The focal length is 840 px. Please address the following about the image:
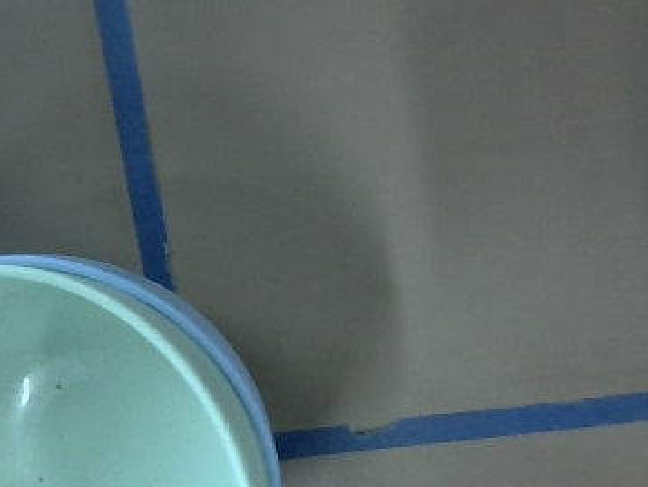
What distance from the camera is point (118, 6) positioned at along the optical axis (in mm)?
271

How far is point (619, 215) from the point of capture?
0.272 meters

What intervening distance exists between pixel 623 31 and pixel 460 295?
0.313 feet

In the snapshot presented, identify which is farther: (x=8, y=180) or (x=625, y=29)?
(x=8, y=180)

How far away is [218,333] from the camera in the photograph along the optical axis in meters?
0.278

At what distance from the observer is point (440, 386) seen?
0.287m

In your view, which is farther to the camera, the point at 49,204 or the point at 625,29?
the point at 49,204

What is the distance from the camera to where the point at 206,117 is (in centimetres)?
27.5

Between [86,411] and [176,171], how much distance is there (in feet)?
0.295

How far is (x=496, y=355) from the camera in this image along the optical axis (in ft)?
0.931

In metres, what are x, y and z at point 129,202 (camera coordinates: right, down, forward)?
(-0.065, -0.014, 0.283)

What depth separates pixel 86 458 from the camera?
29.4cm

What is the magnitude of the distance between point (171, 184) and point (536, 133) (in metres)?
0.119

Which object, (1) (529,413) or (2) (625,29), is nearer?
(2) (625,29)

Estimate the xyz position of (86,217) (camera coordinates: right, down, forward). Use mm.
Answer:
(-81, -9, 285)

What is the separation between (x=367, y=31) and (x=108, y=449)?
167 mm

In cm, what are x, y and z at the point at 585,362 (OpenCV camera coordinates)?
(8.6, 3.9, 28.2)

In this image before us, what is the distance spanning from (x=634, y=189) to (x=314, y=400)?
0.125 meters

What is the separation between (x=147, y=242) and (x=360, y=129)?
81mm

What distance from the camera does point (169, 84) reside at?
274 millimetres

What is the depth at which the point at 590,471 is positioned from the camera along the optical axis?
289 mm
